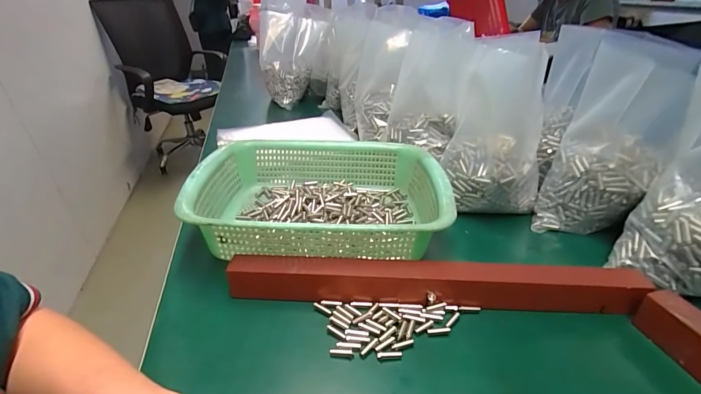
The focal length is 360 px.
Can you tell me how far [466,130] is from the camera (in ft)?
1.716

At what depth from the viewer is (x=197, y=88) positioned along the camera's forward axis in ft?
6.927

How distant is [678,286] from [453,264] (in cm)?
22.0

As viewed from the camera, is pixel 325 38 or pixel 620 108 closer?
pixel 620 108

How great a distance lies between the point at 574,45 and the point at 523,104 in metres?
0.142

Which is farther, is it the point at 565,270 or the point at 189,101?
the point at 189,101

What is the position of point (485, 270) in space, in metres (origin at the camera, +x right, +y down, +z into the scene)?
(0.130, 0.070, 0.345)

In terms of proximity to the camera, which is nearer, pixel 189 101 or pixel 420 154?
pixel 420 154

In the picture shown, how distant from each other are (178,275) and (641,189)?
51.1cm

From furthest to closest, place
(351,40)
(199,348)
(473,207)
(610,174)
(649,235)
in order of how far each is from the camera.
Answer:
(351,40)
(473,207)
(610,174)
(649,235)
(199,348)

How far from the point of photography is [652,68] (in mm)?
341

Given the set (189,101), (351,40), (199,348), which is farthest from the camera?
(189,101)

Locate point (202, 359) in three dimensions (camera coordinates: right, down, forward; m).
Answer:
(-0.134, 0.146, 0.322)

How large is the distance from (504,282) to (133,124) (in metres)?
2.271

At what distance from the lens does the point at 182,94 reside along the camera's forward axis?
2072mm

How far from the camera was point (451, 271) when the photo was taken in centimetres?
34.6

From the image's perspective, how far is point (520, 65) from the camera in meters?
0.407

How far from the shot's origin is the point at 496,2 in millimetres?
1086

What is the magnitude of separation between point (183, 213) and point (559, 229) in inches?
17.63

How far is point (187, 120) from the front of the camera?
86.79 inches

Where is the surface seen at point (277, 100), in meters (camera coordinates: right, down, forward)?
(-0.186, -0.245, 0.901)

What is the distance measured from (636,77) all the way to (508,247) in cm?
22.5

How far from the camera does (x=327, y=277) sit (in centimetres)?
34.5
